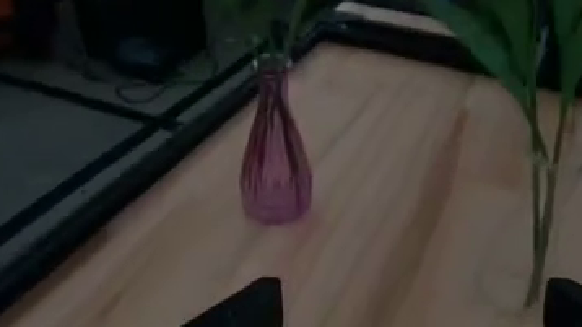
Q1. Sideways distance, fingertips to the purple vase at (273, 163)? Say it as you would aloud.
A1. ten centimetres to the left

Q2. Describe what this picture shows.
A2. A pinkish-purple glass vase holding green stems stands on a light wooden table with a dark edge, with another leafy green stem to the right and black gripper tips at the bottom.

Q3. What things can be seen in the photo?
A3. A pinkish-purple glass vase, green stems and leaves, a wooden tabletop with a dark edge, and black gripper tips.

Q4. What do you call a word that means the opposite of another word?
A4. An antonym.

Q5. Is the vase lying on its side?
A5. No, it's upright.

